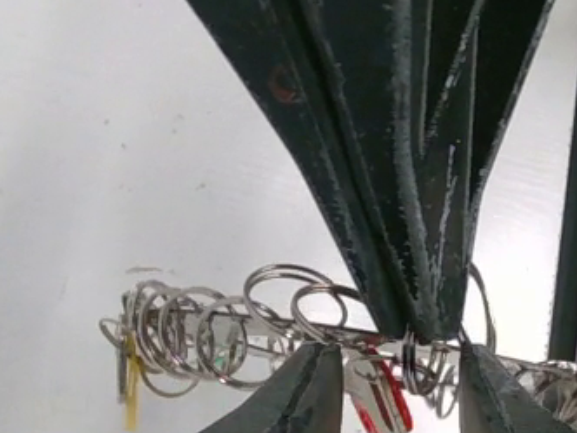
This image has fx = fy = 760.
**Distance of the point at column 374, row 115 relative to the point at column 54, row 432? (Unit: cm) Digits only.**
32.8

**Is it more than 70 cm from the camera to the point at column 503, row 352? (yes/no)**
no

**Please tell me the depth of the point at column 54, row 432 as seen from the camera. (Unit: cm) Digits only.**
38.9

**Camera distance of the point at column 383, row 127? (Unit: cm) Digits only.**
11.4

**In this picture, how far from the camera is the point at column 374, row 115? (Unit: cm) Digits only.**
11.3

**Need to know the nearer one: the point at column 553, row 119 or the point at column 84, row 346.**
point at column 84, row 346

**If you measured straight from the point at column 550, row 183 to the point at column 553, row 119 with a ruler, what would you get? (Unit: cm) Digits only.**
4.5

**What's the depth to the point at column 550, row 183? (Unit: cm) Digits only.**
45.6

